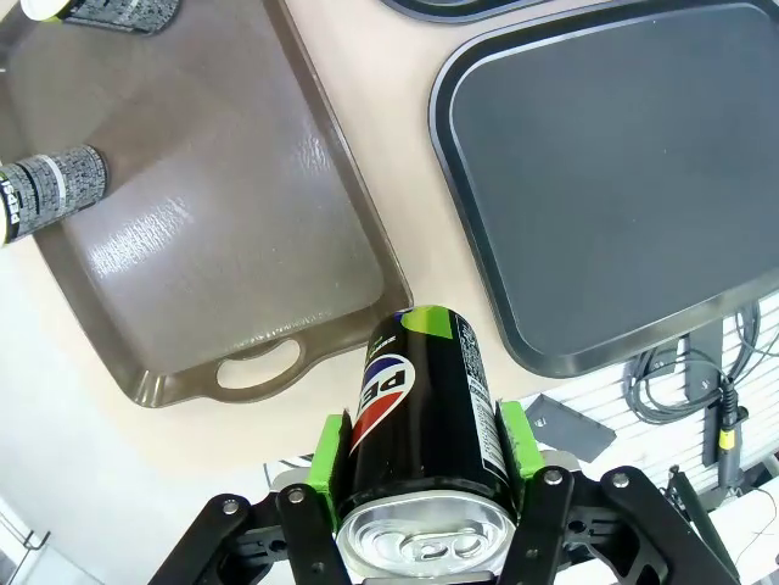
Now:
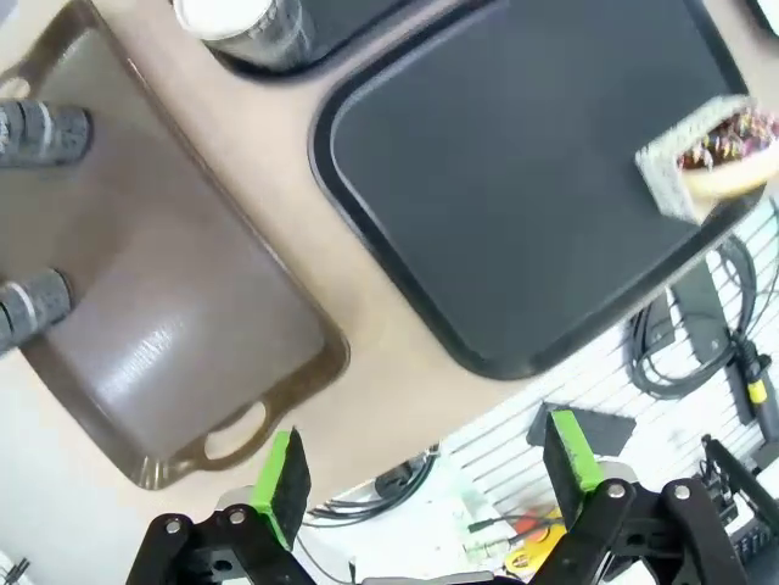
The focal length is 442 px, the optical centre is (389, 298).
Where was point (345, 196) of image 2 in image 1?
[450, 154]
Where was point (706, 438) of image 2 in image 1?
[674, 469]
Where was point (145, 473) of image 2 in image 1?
[143, 387]
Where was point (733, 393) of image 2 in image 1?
[705, 433]
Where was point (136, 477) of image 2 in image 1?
[133, 389]
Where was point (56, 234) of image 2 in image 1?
[105, 109]
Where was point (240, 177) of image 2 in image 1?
[343, 101]
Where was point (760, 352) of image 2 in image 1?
[739, 403]
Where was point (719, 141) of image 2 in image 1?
out of view
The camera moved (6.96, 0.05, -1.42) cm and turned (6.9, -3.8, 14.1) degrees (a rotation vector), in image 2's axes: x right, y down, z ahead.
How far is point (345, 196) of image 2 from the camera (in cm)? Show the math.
Same point in image 1: (450, 154)
Lens distortion: small
Without the rotation = (450, 154) rotated by (-6.9, 3.8, -14.1) degrees = (448, 196)
Disparity in x = 448 - 345 = 103 px
Pixels from centre = 448 - 389 = 59 px
Depth = (focal length * move right - pixels from centre * move ahead) / disparity = (442 * 6.96 - 59 * (-1.42)) / 103 = (3076.32 - (-83.78)) / 103 = 3160.1 / 103 = 30.7 cm
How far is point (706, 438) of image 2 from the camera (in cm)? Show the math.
Same point in image 1: (674, 469)
Lens distortion: too large to triangulate
Depth ~ 46.2 cm
